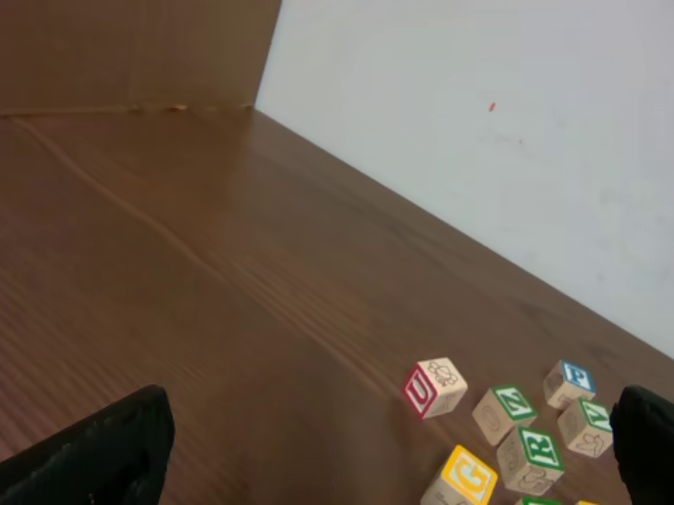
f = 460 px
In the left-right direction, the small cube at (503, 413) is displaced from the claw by 8.2cm right.
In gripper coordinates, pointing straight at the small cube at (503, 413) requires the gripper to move down.
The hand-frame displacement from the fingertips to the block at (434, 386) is 3.2cm right, 15.1cm down and 17.3cm forward.
